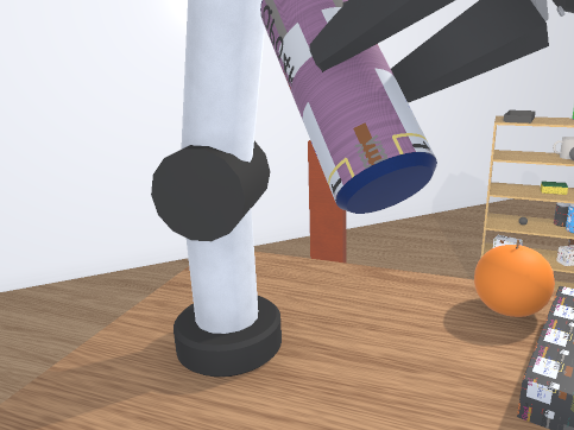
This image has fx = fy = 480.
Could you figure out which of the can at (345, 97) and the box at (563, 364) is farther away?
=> The box.
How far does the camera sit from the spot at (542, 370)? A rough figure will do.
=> About 15 inches.
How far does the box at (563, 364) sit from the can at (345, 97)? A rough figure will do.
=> About 12 inches.
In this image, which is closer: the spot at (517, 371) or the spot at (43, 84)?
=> The spot at (517, 371).
